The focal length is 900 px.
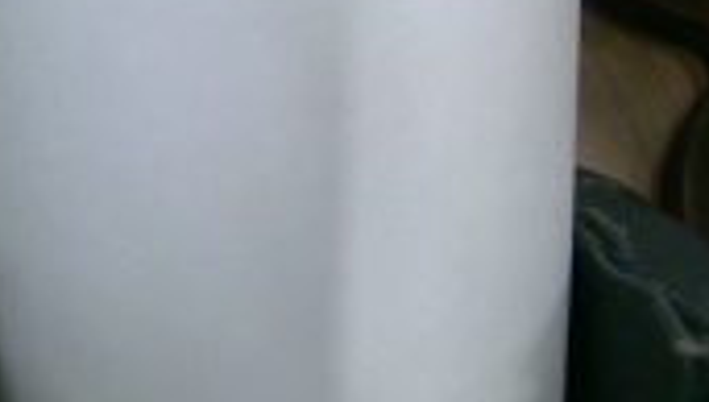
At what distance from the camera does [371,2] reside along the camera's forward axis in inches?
2.48

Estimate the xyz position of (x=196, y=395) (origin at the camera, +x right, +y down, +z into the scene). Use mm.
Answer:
(-12, 15, 67)

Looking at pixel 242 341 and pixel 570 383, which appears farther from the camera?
pixel 570 383

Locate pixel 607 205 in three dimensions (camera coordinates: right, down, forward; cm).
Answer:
(2.3, 0.0, 9.1)

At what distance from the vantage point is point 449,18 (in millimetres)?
66

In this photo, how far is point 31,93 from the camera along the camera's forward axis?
0.06 meters

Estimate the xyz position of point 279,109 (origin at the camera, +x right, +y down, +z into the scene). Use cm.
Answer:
(-0.5, -0.6, 6.3)

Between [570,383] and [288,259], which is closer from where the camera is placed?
[288,259]

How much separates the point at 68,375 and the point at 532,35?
44 mm

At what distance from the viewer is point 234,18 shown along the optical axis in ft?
0.20

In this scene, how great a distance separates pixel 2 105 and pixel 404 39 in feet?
0.10

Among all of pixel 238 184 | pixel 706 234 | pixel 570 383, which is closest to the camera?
pixel 238 184

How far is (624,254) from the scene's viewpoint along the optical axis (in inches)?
3.21

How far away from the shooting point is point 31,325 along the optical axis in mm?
70

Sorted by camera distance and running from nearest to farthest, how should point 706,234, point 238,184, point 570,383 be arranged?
point 238,184 < point 570,383 < point 706,234

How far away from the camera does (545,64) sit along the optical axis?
0.242 feet

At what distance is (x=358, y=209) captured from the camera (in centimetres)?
6.6

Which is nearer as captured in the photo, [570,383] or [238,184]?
[238,184]

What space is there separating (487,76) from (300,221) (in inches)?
0.69

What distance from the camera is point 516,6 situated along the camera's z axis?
0.07 metres

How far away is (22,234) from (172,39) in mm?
20

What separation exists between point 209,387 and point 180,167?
1.7 cm

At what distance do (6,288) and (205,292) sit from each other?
0.060ft
